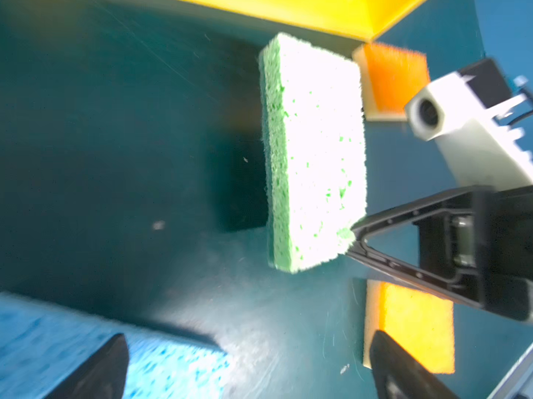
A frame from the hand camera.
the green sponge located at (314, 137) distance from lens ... 14.1 centimetres
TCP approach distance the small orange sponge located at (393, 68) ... 23.6 centimetres
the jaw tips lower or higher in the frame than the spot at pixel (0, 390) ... Higher
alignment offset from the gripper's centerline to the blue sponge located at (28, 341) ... 9.7 centimetres left, 1.5 centimetres down
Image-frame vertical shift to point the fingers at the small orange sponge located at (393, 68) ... Up
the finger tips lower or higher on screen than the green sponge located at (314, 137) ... Lower
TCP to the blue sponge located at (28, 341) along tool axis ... 1.1 centimetres
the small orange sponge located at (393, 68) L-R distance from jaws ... 16.0 centimetres right
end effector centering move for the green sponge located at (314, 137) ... 3.9 centimetres right, 5.2 centimetres up
